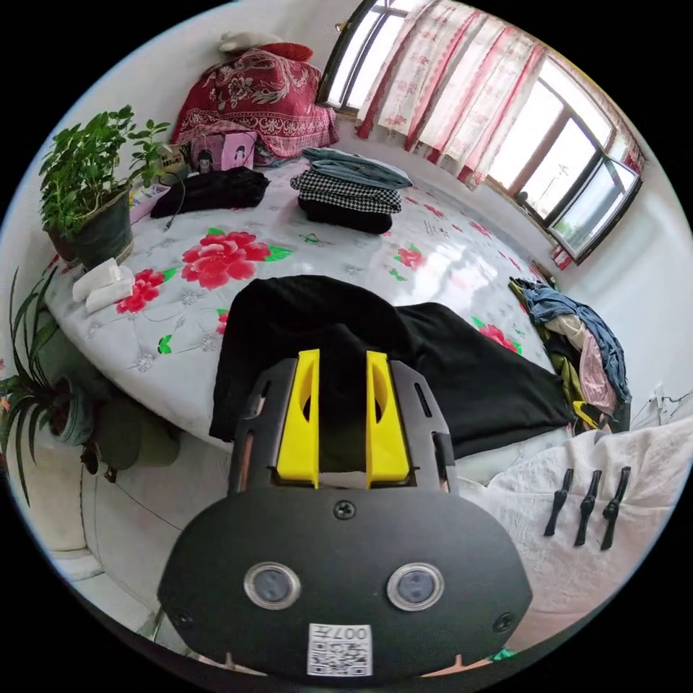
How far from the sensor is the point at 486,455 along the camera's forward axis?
362 mm

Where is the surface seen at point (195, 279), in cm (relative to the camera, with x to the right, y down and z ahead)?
(-35.7, -17.0, 37.6)

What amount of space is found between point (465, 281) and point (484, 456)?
677 millimetres

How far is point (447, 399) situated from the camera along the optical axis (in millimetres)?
385

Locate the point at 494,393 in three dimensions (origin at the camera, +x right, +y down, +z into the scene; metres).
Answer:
(0.367, 0.105, 0.432)

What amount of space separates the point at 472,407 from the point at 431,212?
1.353 metres

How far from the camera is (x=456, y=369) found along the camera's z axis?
1.379ft

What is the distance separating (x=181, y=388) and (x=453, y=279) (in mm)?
893

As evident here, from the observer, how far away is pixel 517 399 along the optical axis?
459 millimetres

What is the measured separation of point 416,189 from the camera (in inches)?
56.28

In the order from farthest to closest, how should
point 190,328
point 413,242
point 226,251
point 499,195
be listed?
point 499,195 > point 413,242 > point 226,251 > point 190,328

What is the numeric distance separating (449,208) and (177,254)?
1973 millimetres

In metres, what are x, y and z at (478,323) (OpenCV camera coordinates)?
(0.442, -0.100, 0.612)

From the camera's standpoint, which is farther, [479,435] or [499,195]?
[499,195]

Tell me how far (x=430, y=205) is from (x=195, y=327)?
67.06 inches

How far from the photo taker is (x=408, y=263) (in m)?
0.650

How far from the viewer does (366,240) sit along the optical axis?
64.4 centimetres

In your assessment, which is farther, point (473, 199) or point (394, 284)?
point (473, 199)

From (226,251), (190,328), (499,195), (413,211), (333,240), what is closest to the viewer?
(190,328)

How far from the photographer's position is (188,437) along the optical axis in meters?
0.914

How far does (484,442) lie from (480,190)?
7.819ft

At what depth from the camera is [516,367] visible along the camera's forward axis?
0.510 meters
